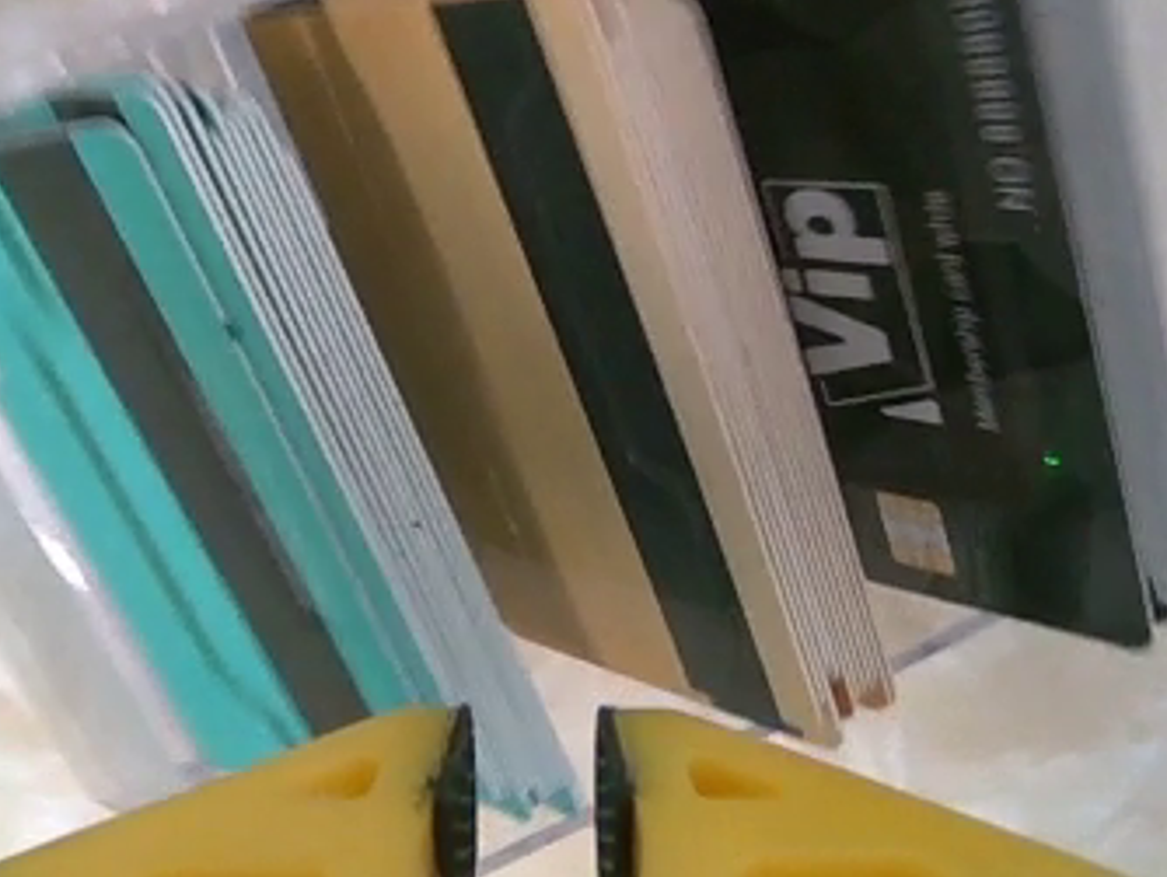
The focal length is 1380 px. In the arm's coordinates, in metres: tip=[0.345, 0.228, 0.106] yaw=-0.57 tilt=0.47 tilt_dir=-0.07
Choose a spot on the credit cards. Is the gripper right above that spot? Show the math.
Credit cards: at (567, 312)
Going straight down, the gripper lands at: (360, 543)
Gap right in the image ≈ 0.022 m
Gap up in the image ≈ 0.020 m
Image right, in the arm's axes = (cos(yaw), sin(yaw)) = (cos(-0.57), sin(-0.57)) = (0.842, -0.540)
Image up, in the arm's axes = (-sin(yaw), cos(yaw)) = (0.540, 0.842)
Move = gap right × image right + gap up × image up = 0.022 × (0.842, -0.540) + 0.020 × (0.540, 0.842) = (0.029, 0.005) m
New position = tip + move = (0.345, 0.228) + (0.029, 0.005) = (0.374, 0.233) m
Length of the move = √(0.029² + 0.005²) = 0.029 m
Lined up (within 0.02 m)? 0.029 ≥ 0.02, so no
